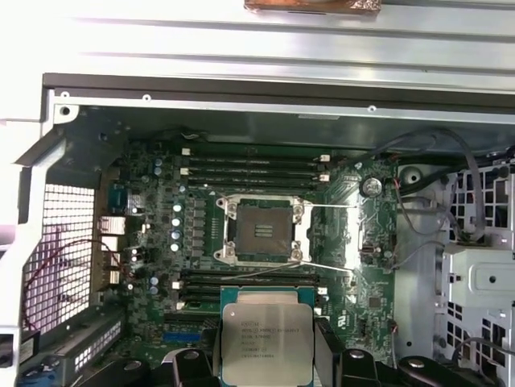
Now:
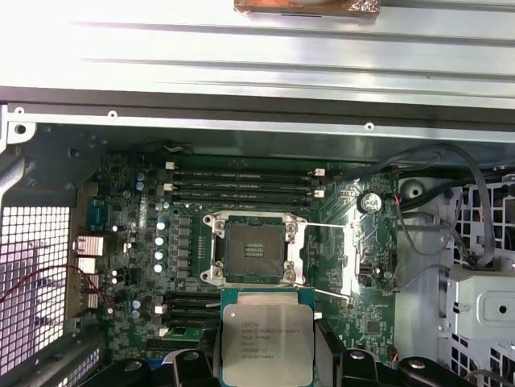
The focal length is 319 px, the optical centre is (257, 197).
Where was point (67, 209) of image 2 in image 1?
[92, 190]
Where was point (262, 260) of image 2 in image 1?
[271, 240]
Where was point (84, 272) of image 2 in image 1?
[106, 250]
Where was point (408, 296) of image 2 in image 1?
[407, 274]
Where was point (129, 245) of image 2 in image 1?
[147, 226]
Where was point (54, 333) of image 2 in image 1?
[81, 304]
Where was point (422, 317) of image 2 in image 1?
[420, 294]
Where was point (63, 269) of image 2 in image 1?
[89, 246]
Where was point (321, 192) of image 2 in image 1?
[326, 176]
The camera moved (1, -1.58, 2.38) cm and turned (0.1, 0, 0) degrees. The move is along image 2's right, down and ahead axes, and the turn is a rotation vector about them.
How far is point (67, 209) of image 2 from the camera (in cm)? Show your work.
Same point in image 1: (92, 190)
Lens distortion: small
Corrected for the turn = (92, 190) rotated by (-0.1, 0, 0) degrees = (92, 191)
Shift in x = 92 − 67 = 25 px
Pixels from centre = 92 − 257 = -165 px
Depth = (focal length × move right − pixels from centre × move ahead) ÷ shift = (319 × 1 − (-165) × 2.38) ÷ 25 = (319 − (-392.7)) ÷ 25 = 711.7 ÷ 25 = 28.5 cm
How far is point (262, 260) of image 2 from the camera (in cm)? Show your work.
Same point in image 1: (271, 240)
Lens distortion: small
Corrected for the turn = (271, 240) rotated by (-0.1, 0, 0) degrees = (271, 241)
Shift in y = 241 − 260 = -19 px
Pixels from centre = 241 − 197 = 44 px
Depth = (focal length × move down − pixels from centre × move ahead) ÷ shift = (319 × (-1.58) − 44 × 2.38) ÷ (-19) = (-504.02 − 104.72) ÷ (-19) = -608.74 ÷ (-19) = 32.0 cm
